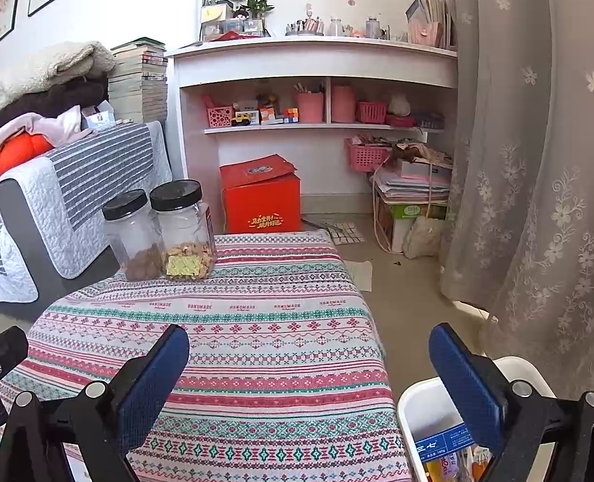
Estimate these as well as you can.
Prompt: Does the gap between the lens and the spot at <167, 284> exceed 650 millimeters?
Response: No

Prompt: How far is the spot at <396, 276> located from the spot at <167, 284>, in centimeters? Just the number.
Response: 72.8

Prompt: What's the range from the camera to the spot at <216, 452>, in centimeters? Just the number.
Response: 24.3

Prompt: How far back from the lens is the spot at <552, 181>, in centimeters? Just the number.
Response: 36.2

